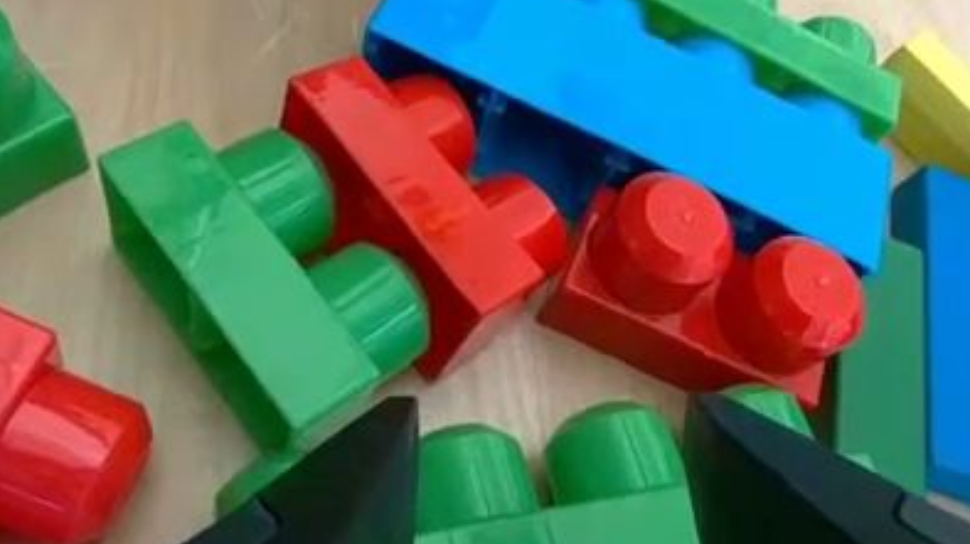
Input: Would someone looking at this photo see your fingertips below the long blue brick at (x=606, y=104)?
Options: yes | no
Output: yes
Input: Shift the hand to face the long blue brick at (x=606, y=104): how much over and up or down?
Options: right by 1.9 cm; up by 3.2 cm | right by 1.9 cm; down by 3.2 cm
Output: right by 1.9 cm; up by 3.2 cm
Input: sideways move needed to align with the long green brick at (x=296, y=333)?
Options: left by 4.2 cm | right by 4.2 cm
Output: left by 4.2 cm
